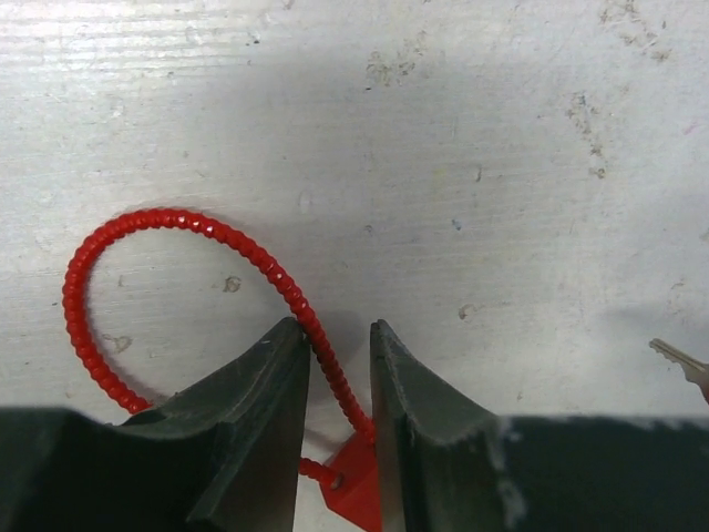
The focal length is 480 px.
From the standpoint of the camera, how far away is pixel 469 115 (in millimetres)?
141

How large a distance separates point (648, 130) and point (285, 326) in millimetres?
132

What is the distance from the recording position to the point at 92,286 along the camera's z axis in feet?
0.436

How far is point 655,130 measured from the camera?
6.17 inches

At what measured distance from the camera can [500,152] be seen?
5.79 inches

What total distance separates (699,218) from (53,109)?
20.8 cm

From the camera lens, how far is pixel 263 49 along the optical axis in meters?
0.123

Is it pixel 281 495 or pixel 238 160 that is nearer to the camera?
pixel 281 495

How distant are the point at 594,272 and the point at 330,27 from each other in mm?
120

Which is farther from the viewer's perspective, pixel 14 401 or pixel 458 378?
pixel 458 378

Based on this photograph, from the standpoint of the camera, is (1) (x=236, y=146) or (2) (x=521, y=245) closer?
(1) (x=236, y=146)

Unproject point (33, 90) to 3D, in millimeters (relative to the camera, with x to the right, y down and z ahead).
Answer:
(-78, -43, 115)

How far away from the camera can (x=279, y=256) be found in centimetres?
14.2

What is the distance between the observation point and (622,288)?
175 millimetres

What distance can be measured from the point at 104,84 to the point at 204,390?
0.268ft

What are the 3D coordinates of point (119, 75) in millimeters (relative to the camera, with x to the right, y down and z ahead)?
(-58, -47, 118)

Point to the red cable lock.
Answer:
[174,220]

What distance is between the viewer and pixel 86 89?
117mm
